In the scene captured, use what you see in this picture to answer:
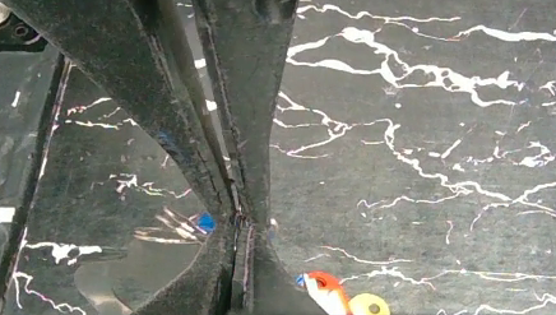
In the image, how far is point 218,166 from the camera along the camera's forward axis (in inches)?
5.30

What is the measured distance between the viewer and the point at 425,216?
0.305 metres

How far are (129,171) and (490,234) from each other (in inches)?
8.04

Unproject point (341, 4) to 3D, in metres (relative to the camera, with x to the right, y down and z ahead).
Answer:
(0.042, -0.103, 0.377)

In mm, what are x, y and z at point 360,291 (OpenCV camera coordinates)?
(42, 69, 285)

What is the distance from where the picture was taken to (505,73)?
34.9cm

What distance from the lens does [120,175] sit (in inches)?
12.50

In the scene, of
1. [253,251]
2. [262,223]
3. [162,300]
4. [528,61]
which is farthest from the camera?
[528,61]

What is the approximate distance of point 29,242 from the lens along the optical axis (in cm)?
29.9

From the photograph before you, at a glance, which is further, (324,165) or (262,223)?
(324,165)

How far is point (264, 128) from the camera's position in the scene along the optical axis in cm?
12.2

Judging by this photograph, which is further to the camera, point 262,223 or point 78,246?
point 78,246

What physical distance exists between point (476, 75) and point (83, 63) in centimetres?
29.8

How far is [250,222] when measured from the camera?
14.3cm

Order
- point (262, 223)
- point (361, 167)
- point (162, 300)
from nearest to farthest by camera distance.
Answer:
point (162, 300) → point (262, 223) → point (361, 167)

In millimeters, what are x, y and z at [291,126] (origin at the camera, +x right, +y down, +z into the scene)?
(8, -18, 331)

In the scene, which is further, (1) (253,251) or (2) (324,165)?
(2) (324,165)

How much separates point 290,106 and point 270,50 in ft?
0.765

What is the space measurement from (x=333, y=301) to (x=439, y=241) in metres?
0.067

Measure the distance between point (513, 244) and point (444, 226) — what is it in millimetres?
37

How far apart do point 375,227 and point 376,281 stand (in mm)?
30

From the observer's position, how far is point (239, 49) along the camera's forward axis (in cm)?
10.3

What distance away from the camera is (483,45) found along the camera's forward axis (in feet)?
1.179
